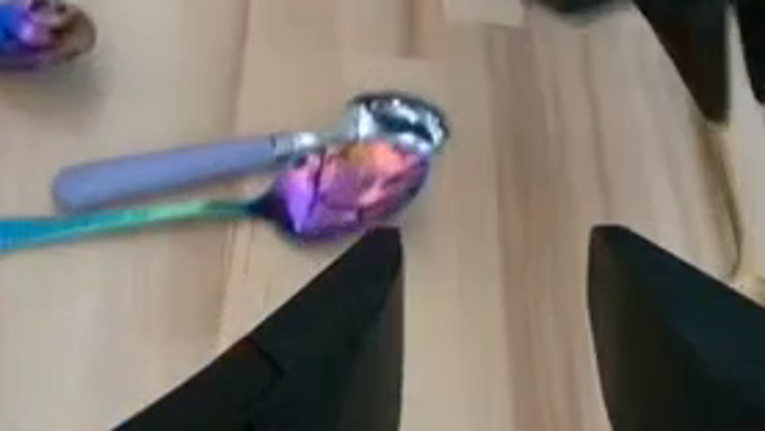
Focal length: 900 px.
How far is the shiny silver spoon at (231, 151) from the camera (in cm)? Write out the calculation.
Physical span ≈ 16.1 cm
Endpoints: (56, 179), (443, 118)
Span in the image = √((443 − 56)² + (179 − 118)²) = 392 px
Depth = focal length × physical span ÷ span in the image = 900 × 16.1 ÷ 392 = 37.0 cm
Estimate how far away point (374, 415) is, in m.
0.075
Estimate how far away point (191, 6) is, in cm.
40.7
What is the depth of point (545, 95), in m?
0.423
